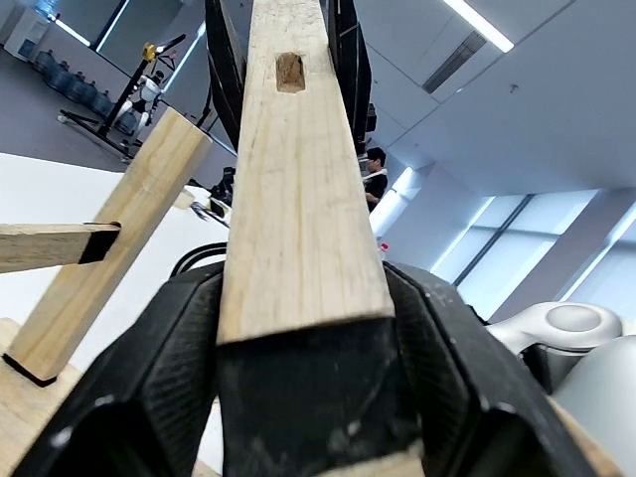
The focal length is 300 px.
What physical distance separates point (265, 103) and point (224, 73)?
0.028m

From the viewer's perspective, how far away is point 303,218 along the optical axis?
8.7 centimetres

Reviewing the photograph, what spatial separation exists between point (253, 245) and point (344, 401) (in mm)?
45

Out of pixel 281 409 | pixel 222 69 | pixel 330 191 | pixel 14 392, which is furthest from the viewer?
pixel 14 392

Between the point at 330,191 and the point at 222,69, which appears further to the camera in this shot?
the point at 222,69

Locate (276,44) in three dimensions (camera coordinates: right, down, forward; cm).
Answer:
(-2.0, -9.7, 13.9)

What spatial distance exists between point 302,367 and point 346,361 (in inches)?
0.40

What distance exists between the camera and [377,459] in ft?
0.208

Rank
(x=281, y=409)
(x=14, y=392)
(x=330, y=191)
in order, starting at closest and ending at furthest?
(x=281, y=409), (x=330, y=191), (x=14, y=392)

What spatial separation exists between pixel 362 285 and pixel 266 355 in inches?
1.10

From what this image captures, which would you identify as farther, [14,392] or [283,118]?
[14,392]

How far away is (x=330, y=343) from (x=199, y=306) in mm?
31

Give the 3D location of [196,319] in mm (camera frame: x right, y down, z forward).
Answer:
(-26, 14, 64)

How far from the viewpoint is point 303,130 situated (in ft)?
0.349

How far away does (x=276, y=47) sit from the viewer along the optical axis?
13.8cm

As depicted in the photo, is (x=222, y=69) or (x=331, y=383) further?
(x=222, y=69)

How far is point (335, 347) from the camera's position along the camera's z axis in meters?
0.070

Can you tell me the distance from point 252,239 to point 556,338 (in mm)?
289

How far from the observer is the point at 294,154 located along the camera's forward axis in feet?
0.332

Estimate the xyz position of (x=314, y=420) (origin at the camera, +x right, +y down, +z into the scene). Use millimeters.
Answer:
(-1, 37, 66)

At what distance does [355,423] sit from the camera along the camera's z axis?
6.5 cm

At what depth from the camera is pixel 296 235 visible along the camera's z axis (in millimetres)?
84

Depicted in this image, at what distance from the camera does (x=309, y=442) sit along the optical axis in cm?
6.5
